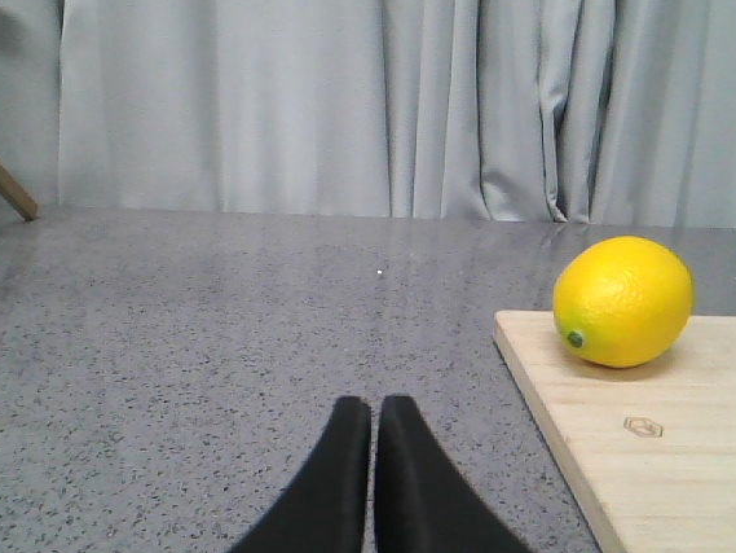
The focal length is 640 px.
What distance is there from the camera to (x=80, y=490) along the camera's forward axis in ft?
0.885

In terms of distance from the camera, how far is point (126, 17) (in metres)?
0.657

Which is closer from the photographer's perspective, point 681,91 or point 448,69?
point 448,69

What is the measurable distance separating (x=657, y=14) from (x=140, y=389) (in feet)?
2.066

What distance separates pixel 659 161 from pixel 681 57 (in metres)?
0.116

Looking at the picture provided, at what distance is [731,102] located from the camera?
2.412 ft

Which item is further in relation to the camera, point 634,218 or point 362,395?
point 634,218

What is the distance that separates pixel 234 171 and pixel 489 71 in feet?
0.996

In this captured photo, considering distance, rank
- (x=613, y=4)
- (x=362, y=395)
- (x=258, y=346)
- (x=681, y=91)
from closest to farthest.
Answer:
(x=362, y=395) < (x=258, y=346) < (x=613, y=4) < (x=681, y=91)

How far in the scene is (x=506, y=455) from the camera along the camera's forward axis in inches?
11.91

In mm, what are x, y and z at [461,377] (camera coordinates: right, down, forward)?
(55, 59, 374)

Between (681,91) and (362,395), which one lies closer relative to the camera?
(362,395)

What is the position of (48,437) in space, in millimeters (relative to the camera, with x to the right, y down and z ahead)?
(-149, 75, 305)

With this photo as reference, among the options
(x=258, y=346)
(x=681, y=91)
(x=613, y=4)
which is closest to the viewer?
(x=258, y=346)

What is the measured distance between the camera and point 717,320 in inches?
16.74

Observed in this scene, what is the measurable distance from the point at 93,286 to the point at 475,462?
0.334 m

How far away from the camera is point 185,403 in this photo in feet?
1.103

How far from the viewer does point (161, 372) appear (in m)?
0.368

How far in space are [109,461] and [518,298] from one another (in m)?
0.323

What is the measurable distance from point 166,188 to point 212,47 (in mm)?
163

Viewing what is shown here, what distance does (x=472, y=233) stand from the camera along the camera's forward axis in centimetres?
68.3

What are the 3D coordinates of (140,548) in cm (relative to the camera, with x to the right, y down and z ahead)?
(-8.4, 10.0, 24.1)

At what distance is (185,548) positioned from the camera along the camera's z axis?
241 mm
